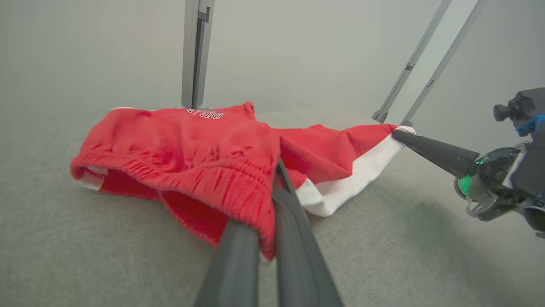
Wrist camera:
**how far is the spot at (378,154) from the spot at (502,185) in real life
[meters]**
Approx. 0.118 meters

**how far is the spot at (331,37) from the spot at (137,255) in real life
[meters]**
Approx. 0.780 meters

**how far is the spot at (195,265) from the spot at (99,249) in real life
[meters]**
Approx. 0.066 meters

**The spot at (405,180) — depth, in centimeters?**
Approx. 33.7 centimeters

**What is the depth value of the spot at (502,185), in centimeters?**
Approx. 19.5 centimeters

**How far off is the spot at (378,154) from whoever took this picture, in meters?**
Approx. 0.245 meters

